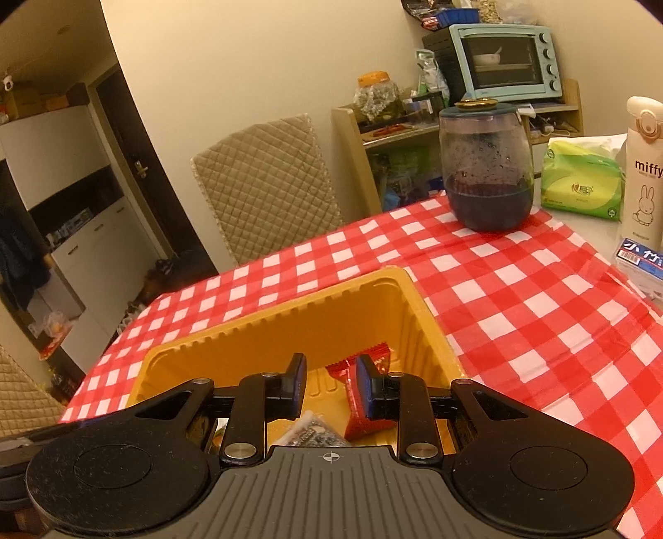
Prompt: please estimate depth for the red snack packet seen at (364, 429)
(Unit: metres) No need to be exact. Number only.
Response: 0.20

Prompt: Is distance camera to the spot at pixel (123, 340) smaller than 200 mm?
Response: No

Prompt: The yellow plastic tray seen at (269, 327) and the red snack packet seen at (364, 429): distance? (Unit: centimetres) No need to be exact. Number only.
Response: 12

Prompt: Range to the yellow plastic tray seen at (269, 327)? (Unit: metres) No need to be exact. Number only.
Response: 0.27

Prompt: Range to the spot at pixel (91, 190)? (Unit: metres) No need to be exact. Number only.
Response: 2.06

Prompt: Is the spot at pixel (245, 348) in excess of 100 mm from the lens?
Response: Yes

